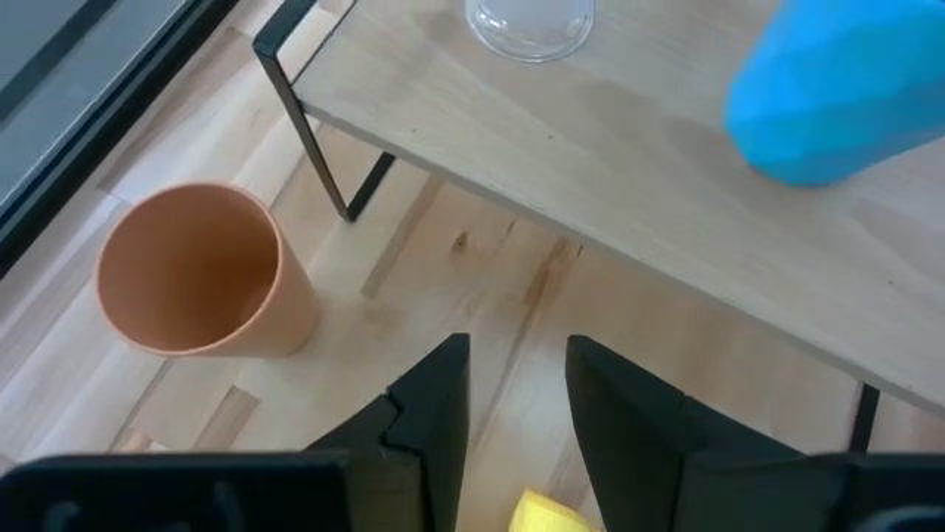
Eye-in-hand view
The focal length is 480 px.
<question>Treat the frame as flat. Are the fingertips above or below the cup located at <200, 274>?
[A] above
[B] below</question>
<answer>B</answer>
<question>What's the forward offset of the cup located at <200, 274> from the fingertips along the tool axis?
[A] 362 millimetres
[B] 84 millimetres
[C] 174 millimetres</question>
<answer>C</answer>
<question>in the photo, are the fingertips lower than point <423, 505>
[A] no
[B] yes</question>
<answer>A</answer>
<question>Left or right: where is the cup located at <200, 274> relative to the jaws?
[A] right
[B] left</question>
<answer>B</answer>
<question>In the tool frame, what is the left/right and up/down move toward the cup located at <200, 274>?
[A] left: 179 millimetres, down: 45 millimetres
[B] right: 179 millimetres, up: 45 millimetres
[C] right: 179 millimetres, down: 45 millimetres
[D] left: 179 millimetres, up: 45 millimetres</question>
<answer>A</answer>
